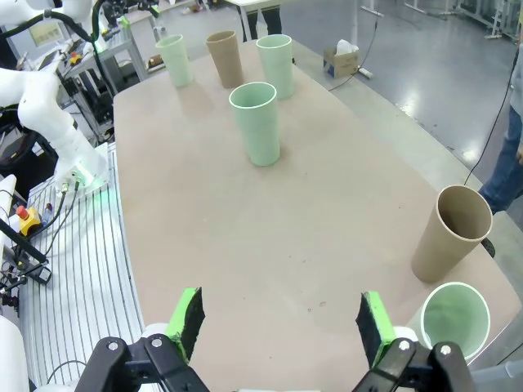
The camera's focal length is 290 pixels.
### If you pull the tan cup located at x=460, y=220 toward the centre of the photo, on which side of it are you, right or left?
left

### A tray lid slides in from the camera's right side. Which is hidden first: the tan cup located at x=460, y=220 or the mint cup located at x=257, y=116?
the tan cup

### Suppose the photo is turned upside down. Does the tan cup located at x=460, y=220 end up nearer the bottom than the mint cup located at x=257, y=116?
no

